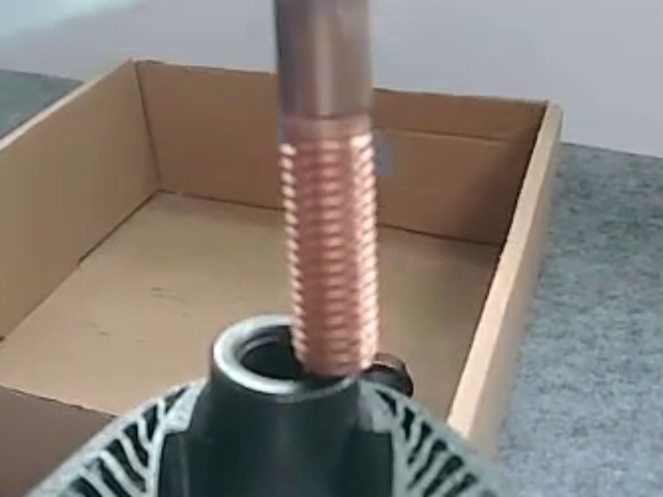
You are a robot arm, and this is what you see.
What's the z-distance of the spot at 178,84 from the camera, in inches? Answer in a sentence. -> From the viewpoint of this photo, the spot at 178,84 is 15.3in away.
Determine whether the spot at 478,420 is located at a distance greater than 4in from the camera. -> Yes.
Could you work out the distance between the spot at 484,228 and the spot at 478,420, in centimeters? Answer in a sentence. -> The 3D distance between the spot at 484,228 and the spot at 478,420 comes to 16.3cm.
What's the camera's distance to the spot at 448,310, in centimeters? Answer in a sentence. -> The spot at 448,310 is at a depth of 34.3cm.
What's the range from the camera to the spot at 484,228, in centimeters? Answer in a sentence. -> The spot at 484,228 is at a depth of 37.4cm.
